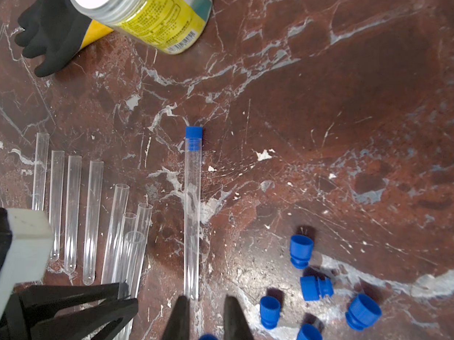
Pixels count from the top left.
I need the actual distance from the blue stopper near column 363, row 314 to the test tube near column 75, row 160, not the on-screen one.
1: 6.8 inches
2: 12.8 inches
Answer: 2
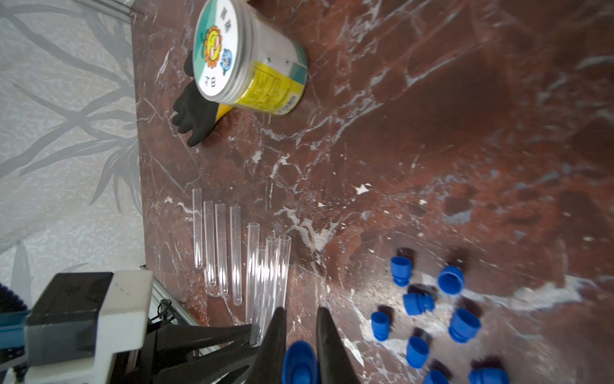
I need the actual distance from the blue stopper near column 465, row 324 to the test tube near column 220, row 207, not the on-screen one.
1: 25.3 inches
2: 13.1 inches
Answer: 2
